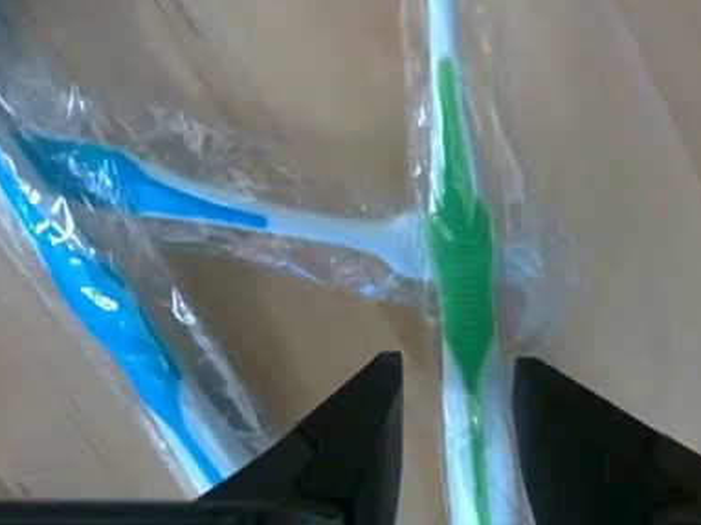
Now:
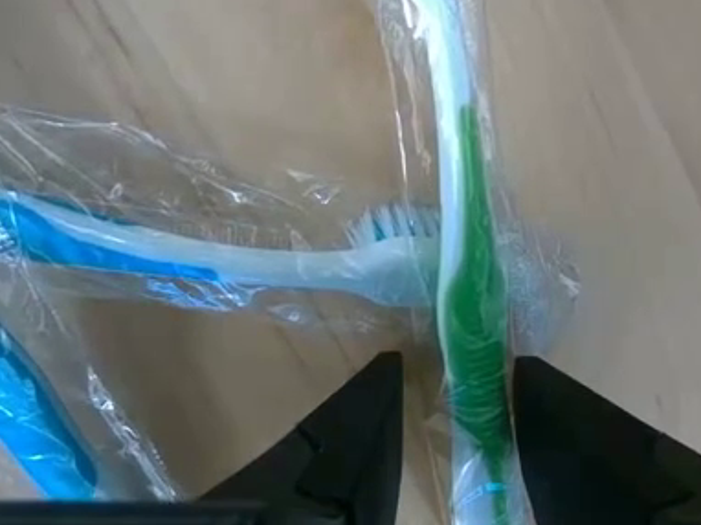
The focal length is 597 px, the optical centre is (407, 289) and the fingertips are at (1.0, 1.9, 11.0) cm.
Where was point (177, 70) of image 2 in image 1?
[237, 47]
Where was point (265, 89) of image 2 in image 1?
[307, 60]
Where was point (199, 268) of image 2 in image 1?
[255, 218]
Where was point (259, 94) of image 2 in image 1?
[302, 65]
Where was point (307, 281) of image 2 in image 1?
[346, 235]
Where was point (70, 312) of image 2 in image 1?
[159, 249]
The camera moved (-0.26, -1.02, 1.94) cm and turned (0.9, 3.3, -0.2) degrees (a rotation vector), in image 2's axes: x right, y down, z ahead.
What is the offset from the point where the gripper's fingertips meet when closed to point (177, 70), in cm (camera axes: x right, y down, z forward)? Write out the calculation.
Same point in image 1: (237, 47)
Lens distortion: small
Without the rotation = (237, 47) rotated by (-0.9, -3.3, 0.2) degrees = (201, 53)
Shift in x = 201 - 177 = 24 px
Pixels from centre = 201 - 407 = -206 px
Depth = (focal length × move right - pixels from centre × move ahead) / shift = (597 × (-0.26) - (-206) × 1.94) / 24 = (-155.22 - (-399.64)) / 24 = 244.42 / 24 = 10.2 cm
Right of the camera = (x - centre x) × depth / focal length = (177 - 407) × 10.2 / 597 = -3.9 cm
Down from the camera = (y - centre y) × depth / focal length = (70 - 289) × 10.2 / 597 = -3.7 cm
Offset = (right, down, depth) - fingertips = (-3.9, -3.7, 10.2) - (1.0, 1.9, 11.0) = (-4.9, -5.6, -0.8) cm
If I closed now, would that point be between the fingertips? no
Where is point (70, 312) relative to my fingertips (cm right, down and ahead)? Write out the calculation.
Same point in image 1: (159, 249)
Lens distortion: small
Without the rotation = (159, 249) rotated by (-0.9, -3.3, 0.2) degrees = (118, 257)
Shift in y = 257 - 312 = -55 px
Pixels from centre = 257 - 289 = -32 px
Depth = (focal length × move down - pixels from centre × move ahead) / shift = (597 × (-1.02) - (-32) × 1.94) / (-55) = (-608.94 - (-62.08)) / (-55) = -546.86 / (-55) = 9.9 cm
Right of the camera = (x - centre x) × depth / focal length = (70 - 407) × 9.9 / 597 = -5.6 cm
Down from the camera = (y - centre y) × depth / focal length = (312 - 289) × 9.9 / 597 = 0.4 cm
Offset = (right, down, depth) - fingertips = (-5.6, 0.4, 9.9) - (1.0, 1.9, 11.0) = (-6.6, -1.5, -1.1) cm
If I closed now, would that point be between the fingertips? no
